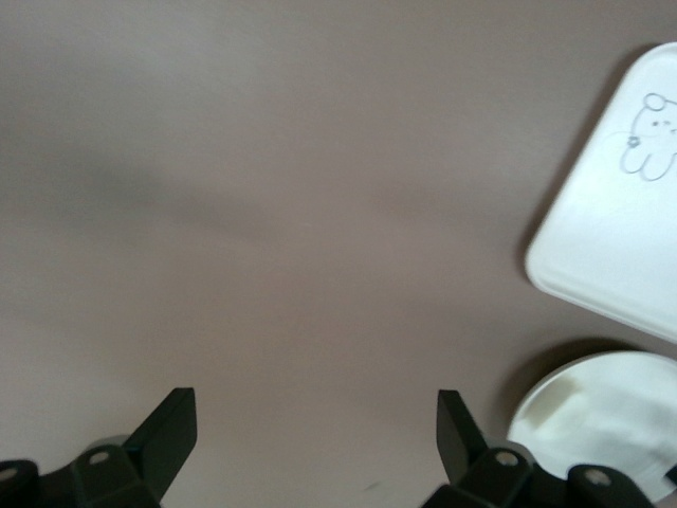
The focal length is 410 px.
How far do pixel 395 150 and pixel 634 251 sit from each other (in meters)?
0.234

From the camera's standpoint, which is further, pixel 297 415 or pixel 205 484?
pixel 205 484

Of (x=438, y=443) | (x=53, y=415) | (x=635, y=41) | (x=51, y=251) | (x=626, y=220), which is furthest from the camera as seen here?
(x=53, y=415)

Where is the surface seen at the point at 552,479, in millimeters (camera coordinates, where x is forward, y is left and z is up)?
(104, -54, -57)

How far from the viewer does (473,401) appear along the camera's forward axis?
422 millimetres

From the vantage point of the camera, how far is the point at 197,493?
0.468 metres

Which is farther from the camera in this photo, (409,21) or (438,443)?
(409,21)

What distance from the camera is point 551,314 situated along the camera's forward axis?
39.1 centimetres

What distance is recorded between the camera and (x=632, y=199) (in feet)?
1.143

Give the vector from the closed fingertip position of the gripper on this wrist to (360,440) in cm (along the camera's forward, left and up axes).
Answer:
(27.6, -3.0, -13.4)

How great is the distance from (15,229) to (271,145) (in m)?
0.256

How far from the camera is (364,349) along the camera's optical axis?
40.7 centimetres

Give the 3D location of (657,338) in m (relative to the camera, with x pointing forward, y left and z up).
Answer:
(0.396, -0.308, -0.078)

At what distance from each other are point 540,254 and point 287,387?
0.277 metres

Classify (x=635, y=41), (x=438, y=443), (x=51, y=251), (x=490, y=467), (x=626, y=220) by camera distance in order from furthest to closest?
(x=51, y=251) → (x=626, y=220) → (x=635, y=41) → (x=438, y=443) → (x=490, y=467)

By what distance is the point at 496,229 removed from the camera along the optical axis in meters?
0.367

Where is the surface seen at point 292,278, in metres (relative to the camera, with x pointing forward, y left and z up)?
(0.387, 0.046, -0.019)

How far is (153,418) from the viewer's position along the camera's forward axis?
124 millimetres

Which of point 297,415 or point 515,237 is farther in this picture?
point 297,415

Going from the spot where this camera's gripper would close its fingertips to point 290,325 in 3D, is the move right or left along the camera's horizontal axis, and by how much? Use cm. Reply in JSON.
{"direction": "left", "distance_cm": 4.0}

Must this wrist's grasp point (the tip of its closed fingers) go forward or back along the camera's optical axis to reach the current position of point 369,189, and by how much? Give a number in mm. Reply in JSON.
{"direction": "forward", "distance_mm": 196}

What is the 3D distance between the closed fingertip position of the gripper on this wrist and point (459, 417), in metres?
0.061

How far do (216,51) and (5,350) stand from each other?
0.370 meters

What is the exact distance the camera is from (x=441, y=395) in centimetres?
14.1

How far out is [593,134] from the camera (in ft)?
1.100

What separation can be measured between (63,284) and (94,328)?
5.2 centimetres

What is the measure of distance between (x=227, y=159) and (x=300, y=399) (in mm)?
250
